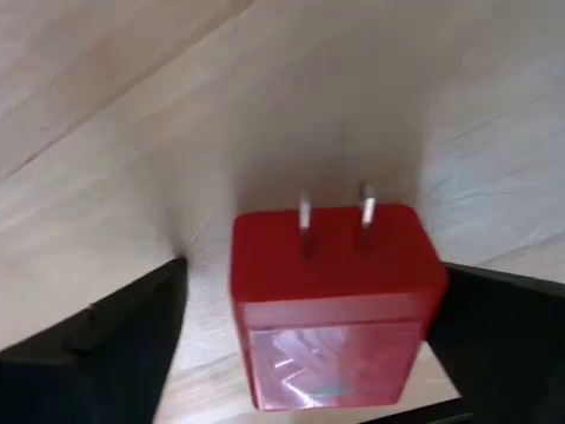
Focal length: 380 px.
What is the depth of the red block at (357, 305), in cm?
7.6
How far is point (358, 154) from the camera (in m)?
0.087
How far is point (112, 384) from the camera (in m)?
0.065
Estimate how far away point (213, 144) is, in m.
0.085
